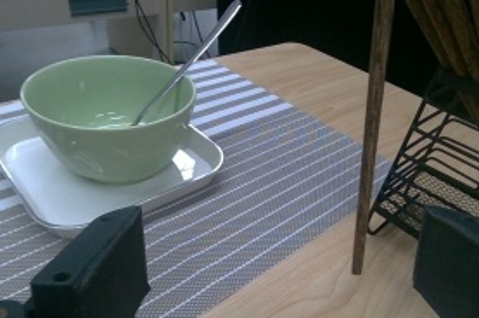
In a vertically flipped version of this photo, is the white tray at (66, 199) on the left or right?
Left.
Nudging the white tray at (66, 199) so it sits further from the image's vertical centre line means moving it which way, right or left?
Left.
